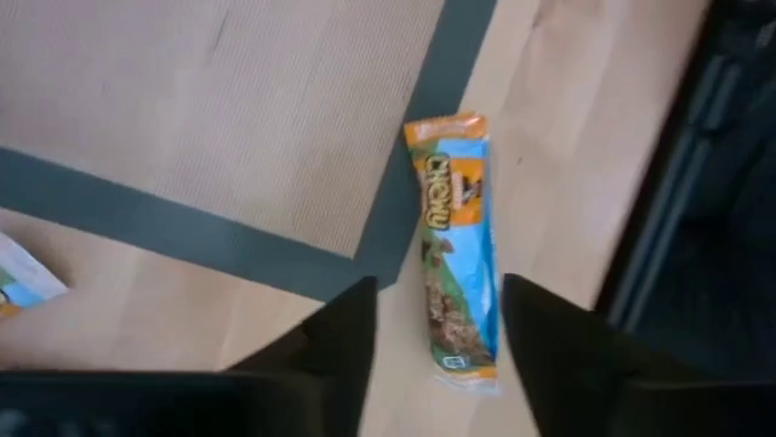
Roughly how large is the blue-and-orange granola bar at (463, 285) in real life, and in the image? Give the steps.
Real span ≈ 12.5 cm
Opposite edges: (444, 116), (476, 393)
Span in the image = √((476 − 444)² + (393 − 116)²) = 279 px
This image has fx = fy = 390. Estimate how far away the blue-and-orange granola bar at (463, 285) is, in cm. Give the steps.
Distance from the camera = focal length × real span ÷ span in the image = 390 × 12.5 ÷ 279 = 17.5 cm
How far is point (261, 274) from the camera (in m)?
0.17
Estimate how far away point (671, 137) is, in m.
0.20
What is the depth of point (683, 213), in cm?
20.5
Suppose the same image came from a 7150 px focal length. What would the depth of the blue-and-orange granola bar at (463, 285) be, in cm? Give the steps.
Distance from the camera = focal length × real span ÷ span in the image = 7150 × 12.5 ÷ 279 = 320.3 cm
